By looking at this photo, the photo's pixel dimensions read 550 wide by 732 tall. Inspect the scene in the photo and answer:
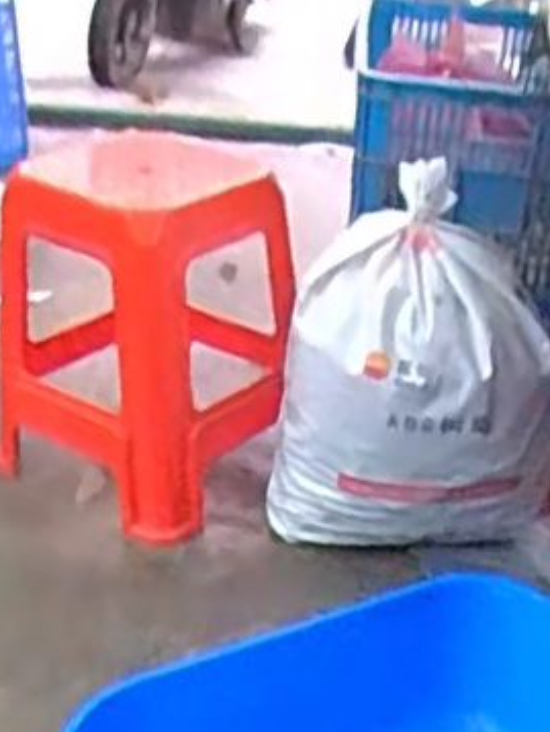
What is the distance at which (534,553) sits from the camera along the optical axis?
5.403 feet

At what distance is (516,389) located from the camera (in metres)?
1.56

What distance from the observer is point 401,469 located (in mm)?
1585

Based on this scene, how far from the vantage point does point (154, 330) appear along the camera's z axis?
1649 millimetres

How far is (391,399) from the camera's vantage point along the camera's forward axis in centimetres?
152.1

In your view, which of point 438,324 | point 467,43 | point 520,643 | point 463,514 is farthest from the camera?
point 467,43

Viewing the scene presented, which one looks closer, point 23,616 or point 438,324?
point 438,324

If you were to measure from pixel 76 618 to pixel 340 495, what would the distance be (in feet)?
1.36

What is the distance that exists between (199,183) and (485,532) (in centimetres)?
67.9

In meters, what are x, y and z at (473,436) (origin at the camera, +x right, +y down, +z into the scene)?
(0.266, 0.094, 1.547)

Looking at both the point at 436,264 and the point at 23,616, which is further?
the point at 23,616

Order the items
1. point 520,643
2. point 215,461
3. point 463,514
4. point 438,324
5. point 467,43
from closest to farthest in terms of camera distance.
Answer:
point 520,643 < point 438,324 < point 463,514 < point 215,461 < point 467,43

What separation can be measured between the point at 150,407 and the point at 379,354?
1.161ft

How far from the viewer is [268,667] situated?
133.3cm

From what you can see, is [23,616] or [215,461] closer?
[23,616]

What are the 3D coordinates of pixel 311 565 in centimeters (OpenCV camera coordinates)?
(5.4, 29.9, 173.4)

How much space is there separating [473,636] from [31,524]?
29.96 inches

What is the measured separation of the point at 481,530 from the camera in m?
1.65

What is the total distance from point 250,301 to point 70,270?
371mm

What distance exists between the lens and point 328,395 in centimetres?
158.1

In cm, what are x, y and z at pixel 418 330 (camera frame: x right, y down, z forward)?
(17.9, -4.5, 146.3)

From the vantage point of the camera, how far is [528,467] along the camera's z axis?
1.56m

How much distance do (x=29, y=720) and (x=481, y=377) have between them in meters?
0.77
